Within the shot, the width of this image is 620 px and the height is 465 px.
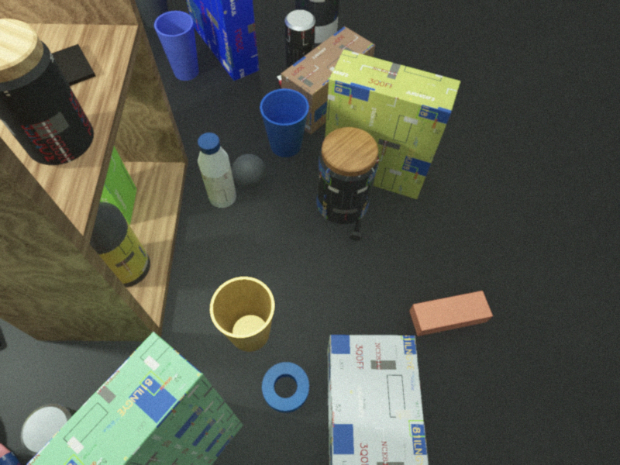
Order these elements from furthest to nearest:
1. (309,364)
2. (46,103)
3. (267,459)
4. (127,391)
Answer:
(309,364), (267,459), (46,103), (127,391)

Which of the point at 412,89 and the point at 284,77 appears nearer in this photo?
the point at 412,89

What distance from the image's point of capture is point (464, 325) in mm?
705

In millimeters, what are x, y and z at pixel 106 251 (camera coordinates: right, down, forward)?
(-260, 24, 614)

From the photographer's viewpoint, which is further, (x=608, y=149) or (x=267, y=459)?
(x=608, y=149)

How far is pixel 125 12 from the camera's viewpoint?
0.568 metres

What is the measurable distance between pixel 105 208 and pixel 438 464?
53.6 cm

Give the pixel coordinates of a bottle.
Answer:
[215, 171]

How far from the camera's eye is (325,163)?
0.679 meters

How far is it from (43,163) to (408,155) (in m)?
0.489

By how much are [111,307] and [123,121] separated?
312mm

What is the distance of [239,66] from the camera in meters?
0.918

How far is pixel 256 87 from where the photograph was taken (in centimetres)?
93.3

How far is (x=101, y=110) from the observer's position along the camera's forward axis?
51.8 centimetres

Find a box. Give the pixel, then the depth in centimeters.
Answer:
(392, 115), 67.2 centimeters

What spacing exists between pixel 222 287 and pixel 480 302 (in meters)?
0.372

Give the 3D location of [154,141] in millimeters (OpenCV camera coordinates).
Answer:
(-251, -147, 775)

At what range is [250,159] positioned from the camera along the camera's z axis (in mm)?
780

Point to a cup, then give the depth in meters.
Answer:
(284, 112), 0.836 meters

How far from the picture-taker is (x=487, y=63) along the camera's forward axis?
977mm
